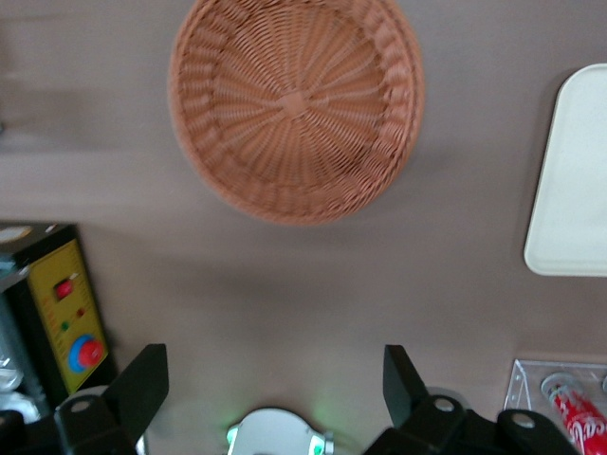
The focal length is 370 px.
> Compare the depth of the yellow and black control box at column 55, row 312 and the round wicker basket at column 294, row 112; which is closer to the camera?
round wicker basket
